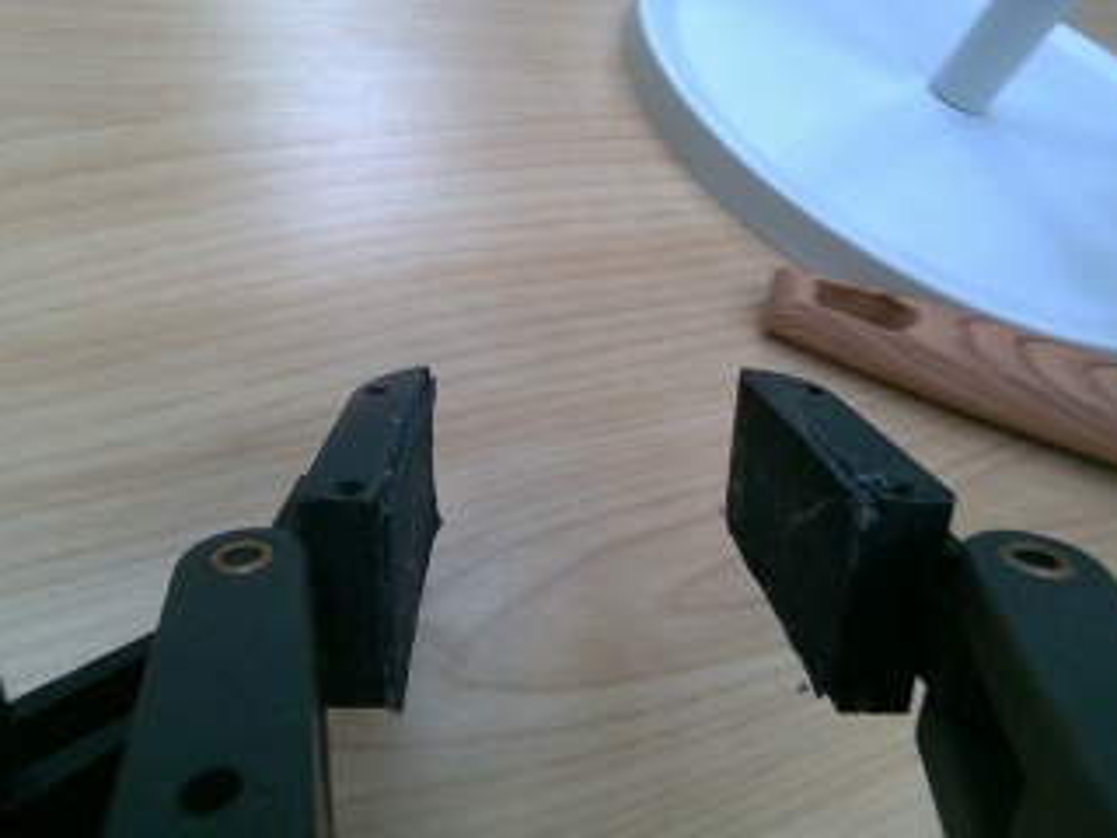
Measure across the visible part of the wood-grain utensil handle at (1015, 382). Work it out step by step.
True size: about 1.9 cm
Edges: (1002, 423), (1030, 337)
Size in the image = sqrt((1030 - 1002)^2 + (423 - 337)^2) = 90 px
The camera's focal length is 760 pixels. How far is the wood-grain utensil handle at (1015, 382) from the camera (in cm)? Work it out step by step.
Distance from the camera = focal length * true size / size in the image = 760 * 1.9 / 90 = 16.0 cm
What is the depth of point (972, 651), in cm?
6.5
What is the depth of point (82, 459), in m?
0.12
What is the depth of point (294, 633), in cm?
6.0
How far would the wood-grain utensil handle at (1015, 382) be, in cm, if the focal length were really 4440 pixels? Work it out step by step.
Distance from the camera = focal length * true size / size in the image = 4440 * 1.9 / 90 = 93.7 cm
